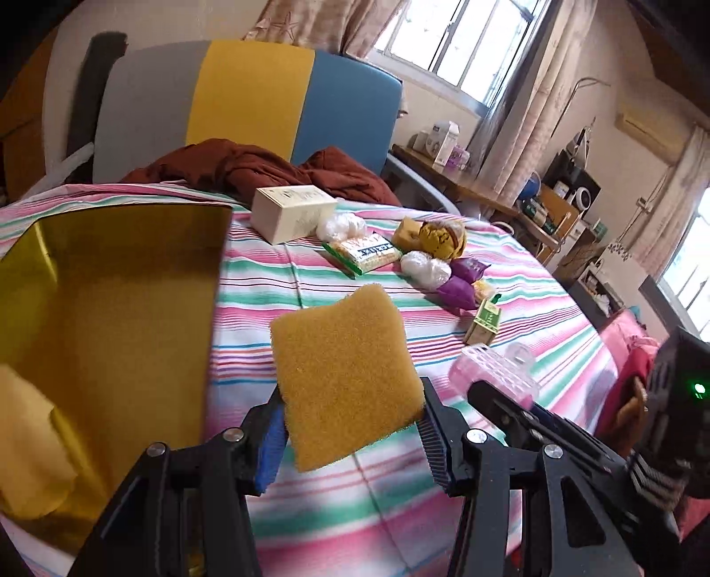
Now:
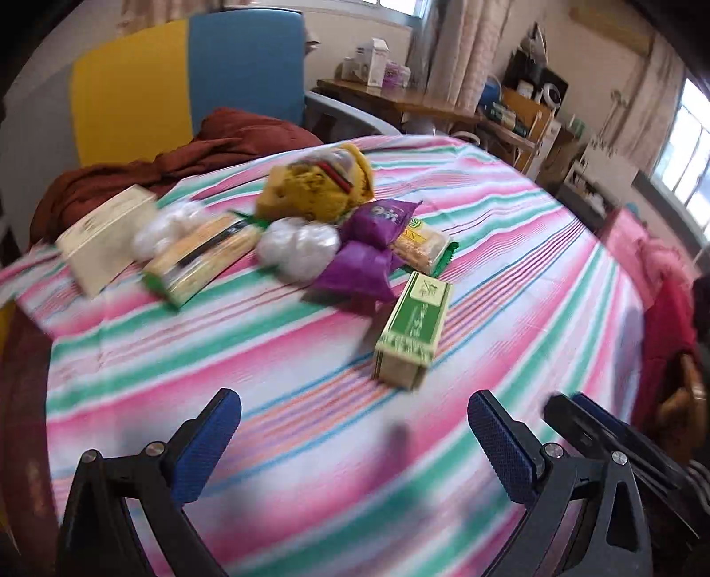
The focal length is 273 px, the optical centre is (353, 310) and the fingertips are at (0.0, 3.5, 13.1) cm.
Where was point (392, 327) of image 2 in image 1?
[479, 317]
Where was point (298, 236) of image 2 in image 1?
[432, 263]
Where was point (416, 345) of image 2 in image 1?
[490, 325]
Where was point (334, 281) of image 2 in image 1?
[446, 292]
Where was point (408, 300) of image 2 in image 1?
[483, 309]
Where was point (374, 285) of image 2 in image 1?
[467, 300]
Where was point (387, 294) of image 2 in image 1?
[472, 305]
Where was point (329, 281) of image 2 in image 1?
[443, 291]
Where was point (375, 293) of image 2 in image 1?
[467, 303]
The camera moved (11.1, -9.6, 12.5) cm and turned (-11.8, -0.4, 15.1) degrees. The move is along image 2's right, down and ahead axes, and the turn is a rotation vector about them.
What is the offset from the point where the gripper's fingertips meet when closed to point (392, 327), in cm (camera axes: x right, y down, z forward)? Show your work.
In image 1: (479, 317)
Lens distortion: small
Without the rotation = (479, 317) rotated by (11.8, 0.4, -15.1) degrees = (475, 226)
Disparity in y = 226 - 327 = -101 px
Pixels from centre = 226 - 310 = -84 px
Depth = (focal length × move down - pixels from centre × move ahead) / disparity = (273 × (-9.6) - (-84) × 12.5) / (-101) = (-2620.8 - (-1050)) / (-101) = -1570.8 / (-101) = 15.6 cm
Right of the camera = (x - centre x) × depth / focal length = (392 - 353) × 15.6 / 273 = 2.2 cm
Down from the camera = (y - centre y) × depth / focal length = (327 - 310) × 15.6 / 273 = 1.0 cm
From the fingertips = (right, down, depth) - fingertips = (2.2, 1.0, 15.6) - (0.0, 3.5, 13.1) = (2.2, -2.5, 2.5) cm
If I closed now, would that point be between the fingertips? no
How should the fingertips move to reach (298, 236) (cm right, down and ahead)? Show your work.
In image 1: (432, 263)
Lens distortion: small
Without the rotation = (432, 263) rotated by (11.8, 0.4, -15.1) degrees = (416, 181)
Disparity in x = 416 - 298 = 118 px
Pixels from centre = 416 - 353 = 63 px
Depth = (focal length × move right - pixels from centre × move ahead) / disparity = (273 × 11.1 - 63 × 12.5) / 118 = (3030.3 - 787.5) / 118 = 2242.8 / 118 = 19.0 cm
Right of the camera ≈ -4.0 cm
Down from the camera ≈ -5.3 cm
From the fingertips = (right, down, depth) - fingertips = (-4.0, -5.3, 19.0) - (0.0, 3.5, 13.1) = (-4.0, -8.8, 5.9) cm
If I closed now, would that point be between the fingertips? no
